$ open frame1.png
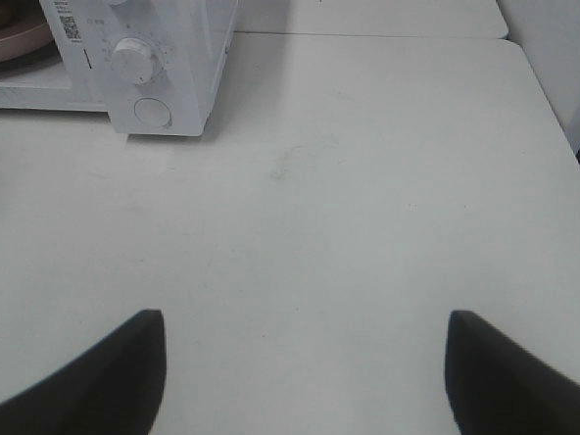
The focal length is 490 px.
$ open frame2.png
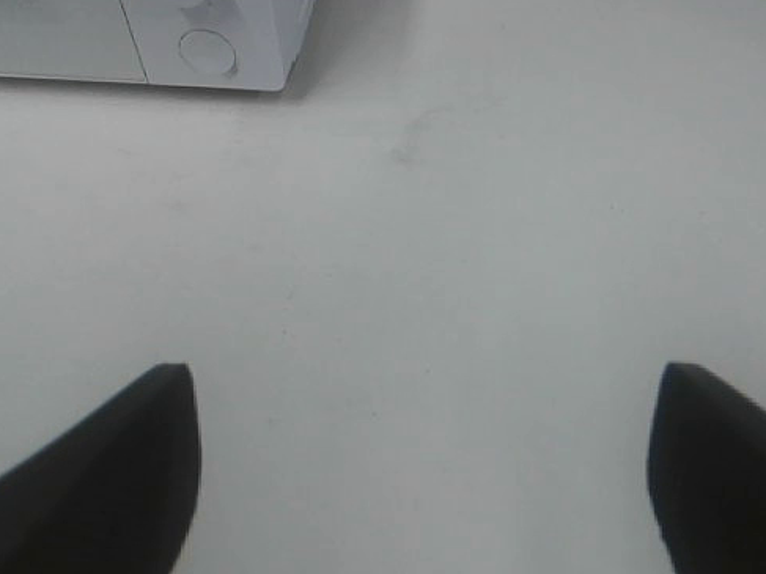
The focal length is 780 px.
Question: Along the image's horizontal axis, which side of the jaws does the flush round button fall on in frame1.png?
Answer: Left.

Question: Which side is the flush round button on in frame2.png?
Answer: Left.

